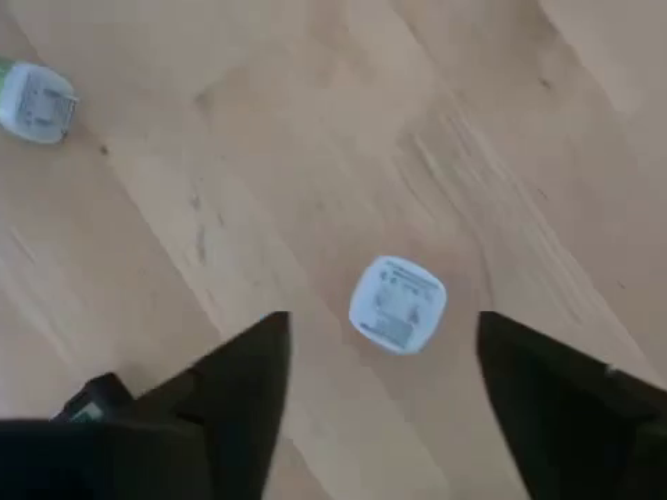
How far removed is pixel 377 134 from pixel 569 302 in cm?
9.8

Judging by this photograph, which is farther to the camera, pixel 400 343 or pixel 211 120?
pixel 211 120

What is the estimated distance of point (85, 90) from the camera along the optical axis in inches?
7.58

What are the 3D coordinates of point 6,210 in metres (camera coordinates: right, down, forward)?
(-0.143, -0.017, 0.198)

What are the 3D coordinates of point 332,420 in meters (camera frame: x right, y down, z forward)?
(0.000, 0.069, 0.182)

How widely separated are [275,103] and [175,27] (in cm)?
5.3

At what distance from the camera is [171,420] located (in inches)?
2.27

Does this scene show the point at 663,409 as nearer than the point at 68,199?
Yes

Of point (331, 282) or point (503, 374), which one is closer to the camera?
point (503, 374)

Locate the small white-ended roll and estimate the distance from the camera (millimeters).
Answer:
(398, 304), 151 millimeters

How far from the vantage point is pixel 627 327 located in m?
0.17

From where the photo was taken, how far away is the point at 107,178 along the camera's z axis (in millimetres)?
192

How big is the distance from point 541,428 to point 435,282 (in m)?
0.08

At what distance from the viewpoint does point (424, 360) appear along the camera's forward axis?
177 mm

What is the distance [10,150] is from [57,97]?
0.04 metres

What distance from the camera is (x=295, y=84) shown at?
18.2 centimetres

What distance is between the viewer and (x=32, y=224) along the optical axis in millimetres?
196

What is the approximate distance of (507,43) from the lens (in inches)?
6.77
